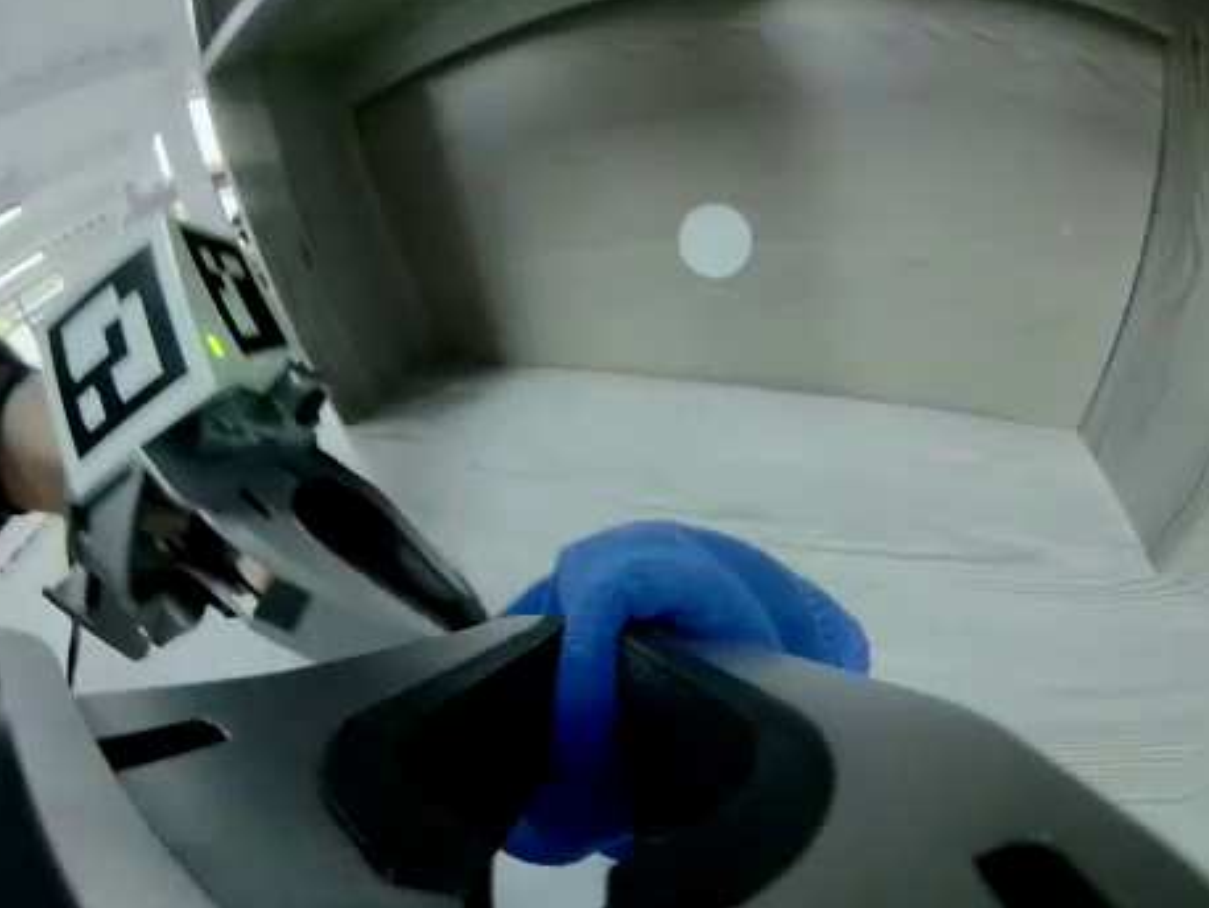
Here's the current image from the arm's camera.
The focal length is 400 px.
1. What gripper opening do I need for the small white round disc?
approx. 48 mm
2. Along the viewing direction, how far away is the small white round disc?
approx. 252 mm
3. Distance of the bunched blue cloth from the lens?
approx. 97 mm
